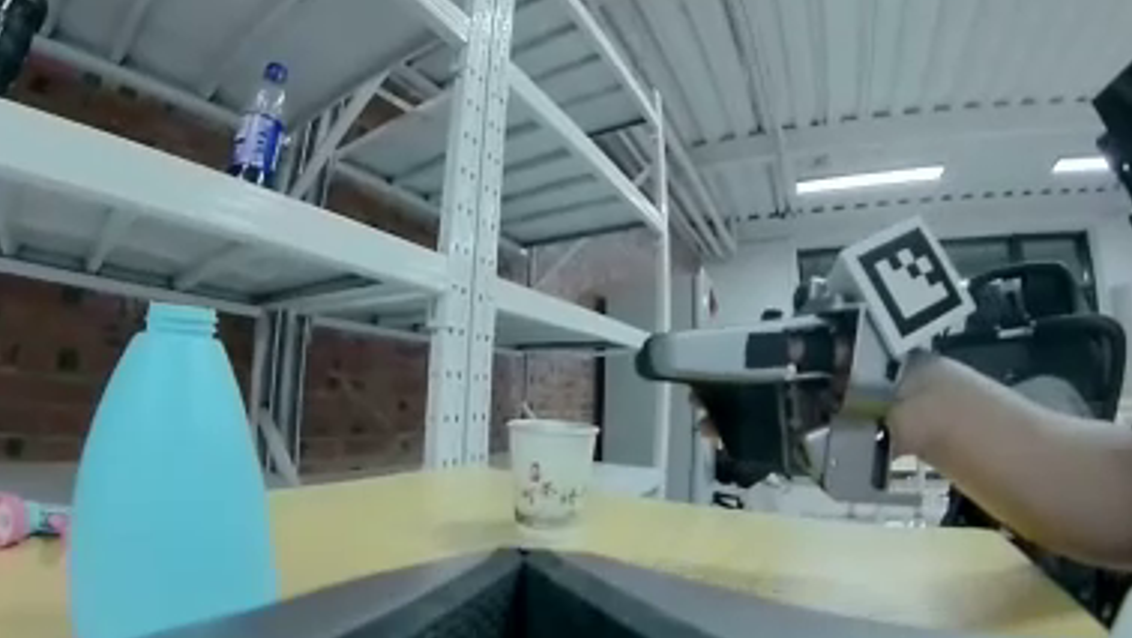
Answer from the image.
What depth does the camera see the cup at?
It's 34.2 centimeters away.

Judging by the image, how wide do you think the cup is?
About 6.4 centimeters, judging by the image.

